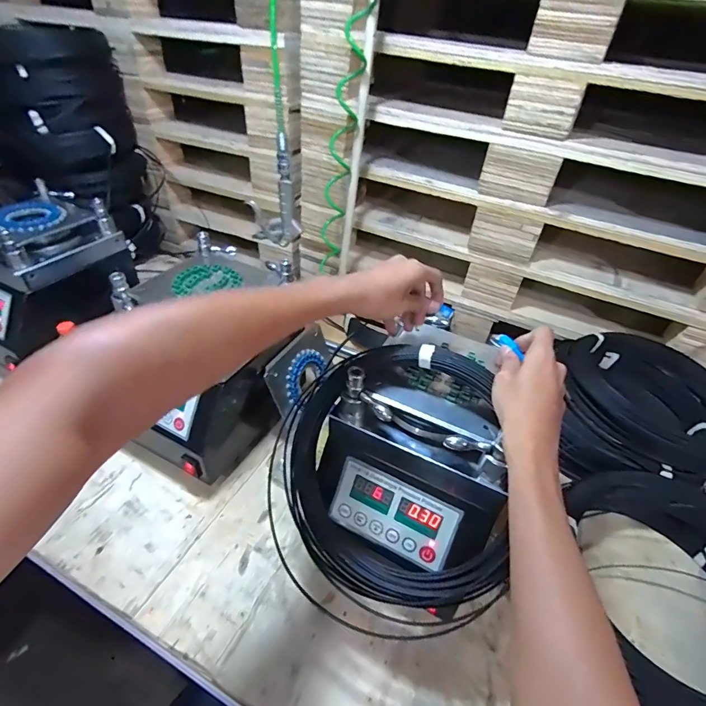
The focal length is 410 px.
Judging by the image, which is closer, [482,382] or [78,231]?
[482,382]

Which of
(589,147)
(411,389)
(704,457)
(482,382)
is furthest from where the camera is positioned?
(589,147)

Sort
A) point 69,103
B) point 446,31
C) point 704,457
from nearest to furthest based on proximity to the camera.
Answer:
point 704,457 → point 69,103 → point 446,31

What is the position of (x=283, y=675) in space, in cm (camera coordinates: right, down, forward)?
(-8.4, 39.4, 50.4)

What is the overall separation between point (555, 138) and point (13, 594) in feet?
6.00

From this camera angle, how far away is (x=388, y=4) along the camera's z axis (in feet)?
3.86

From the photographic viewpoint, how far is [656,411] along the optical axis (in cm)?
80.4

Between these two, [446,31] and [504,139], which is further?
[446,31]

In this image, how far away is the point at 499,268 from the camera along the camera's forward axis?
0.94 meters

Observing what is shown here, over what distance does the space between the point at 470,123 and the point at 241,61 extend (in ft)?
1.91

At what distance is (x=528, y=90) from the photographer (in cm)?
76.1

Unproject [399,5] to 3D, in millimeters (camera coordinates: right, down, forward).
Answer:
(133, -999, 1185)

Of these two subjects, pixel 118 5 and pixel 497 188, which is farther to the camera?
pixel 118 5

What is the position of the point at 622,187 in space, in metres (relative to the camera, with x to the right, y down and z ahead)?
(0.624, -0.382, 0.953)

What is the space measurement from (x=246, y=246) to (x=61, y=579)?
1008 millimetres

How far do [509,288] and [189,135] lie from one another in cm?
99.5

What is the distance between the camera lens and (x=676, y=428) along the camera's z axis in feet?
2.52

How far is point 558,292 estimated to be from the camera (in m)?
1.08

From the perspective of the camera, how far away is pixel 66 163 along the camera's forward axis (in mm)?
1060

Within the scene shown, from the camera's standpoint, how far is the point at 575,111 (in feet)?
2.42

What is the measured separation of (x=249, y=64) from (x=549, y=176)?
29.96 inches

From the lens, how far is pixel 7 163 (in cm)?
105.9

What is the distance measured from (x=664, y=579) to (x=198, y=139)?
4.776 feet
